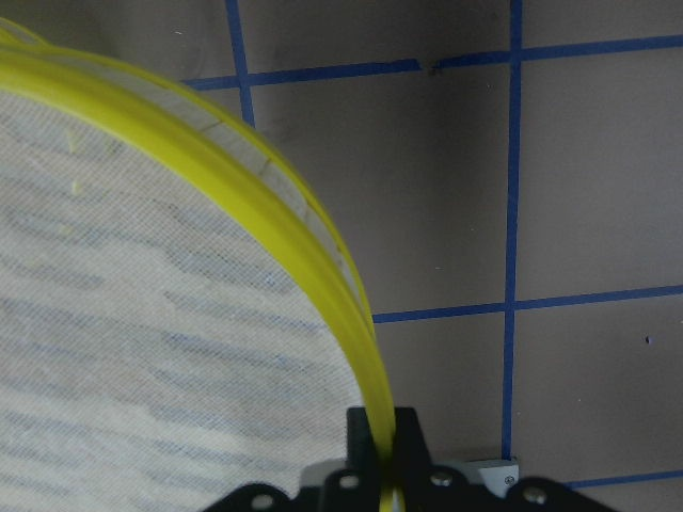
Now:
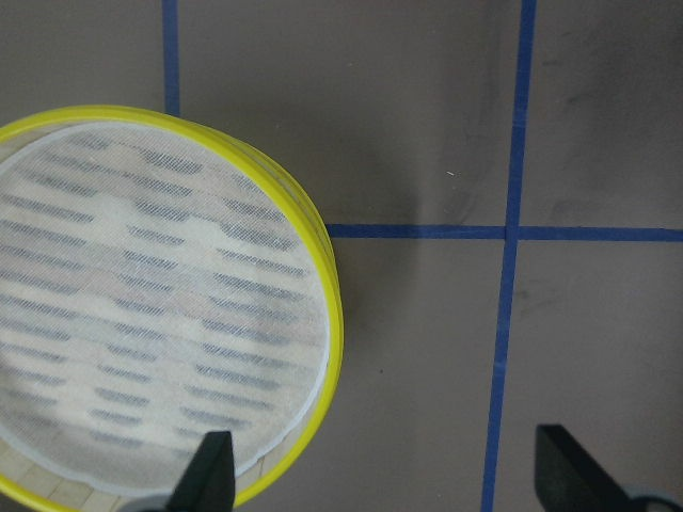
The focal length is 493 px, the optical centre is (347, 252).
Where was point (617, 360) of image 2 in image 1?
[359, 184]
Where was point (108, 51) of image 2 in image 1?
out of view
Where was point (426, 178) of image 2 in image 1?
[158, 39]
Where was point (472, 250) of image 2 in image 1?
[213, 99]
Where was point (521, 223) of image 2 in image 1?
[249, 71]
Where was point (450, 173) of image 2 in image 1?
[178, 32]
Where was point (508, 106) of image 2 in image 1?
out of view
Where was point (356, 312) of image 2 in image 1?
hidden
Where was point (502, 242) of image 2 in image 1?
[237, 90]
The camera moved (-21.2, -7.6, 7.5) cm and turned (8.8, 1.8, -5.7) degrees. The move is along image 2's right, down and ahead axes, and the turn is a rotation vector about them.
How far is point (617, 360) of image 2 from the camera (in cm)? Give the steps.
In image 1: (359, 184)
Lens distortion: small
With the camera's turn undone = (359, 184) rotated by (-8.8, -1.8, 5.7) degrees = (346, 261)
Parallax in x = 346 - 617 = -271 px
Pixels from centre = 346 - 347 = -1 px
Depth = (focal length * move right - pixels from centre * move ahead) / parallax = (493 * (-21.2) - (-1) * 7.5) / (-271) = (-10451.6 - (-7.5)) / (-271) = -10444.1 / (-271) = 38.5 cm
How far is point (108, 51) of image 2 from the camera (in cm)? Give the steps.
In image 1: out of view, so can't triangulate
Depth by eye ~ 33.2 cm
